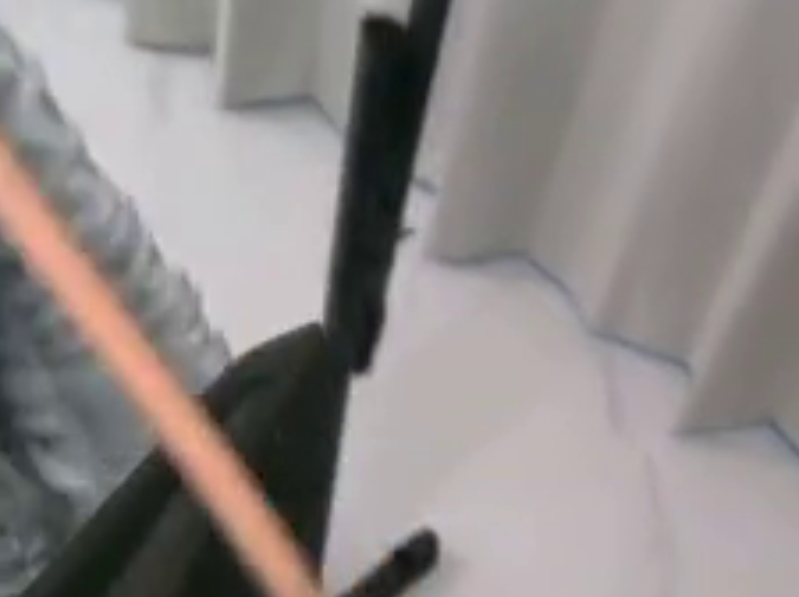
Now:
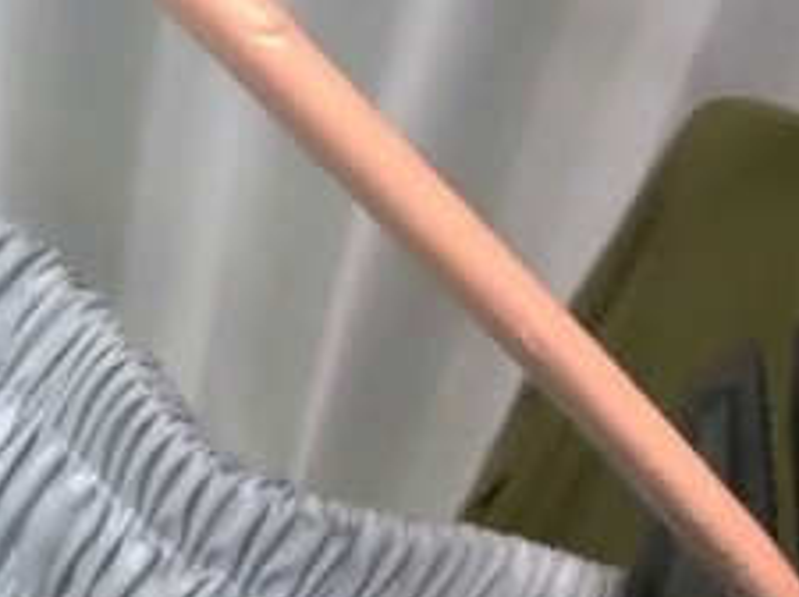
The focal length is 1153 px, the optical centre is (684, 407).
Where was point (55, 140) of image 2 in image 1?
[534, 0]
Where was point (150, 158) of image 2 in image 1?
[616, 24]
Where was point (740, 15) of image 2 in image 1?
out of view
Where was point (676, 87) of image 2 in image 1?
out of view
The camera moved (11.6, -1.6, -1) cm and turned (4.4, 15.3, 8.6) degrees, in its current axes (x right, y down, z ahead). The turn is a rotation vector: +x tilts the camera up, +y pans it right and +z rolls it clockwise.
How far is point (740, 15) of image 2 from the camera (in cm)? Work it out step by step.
Same point in image 1: out of view, so can't triangulate
Depth ≈ 100.5 cm
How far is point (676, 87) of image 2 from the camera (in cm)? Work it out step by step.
Same point in image 1: out of view, so can't triangulate
Depth ≈ 105.1 cm
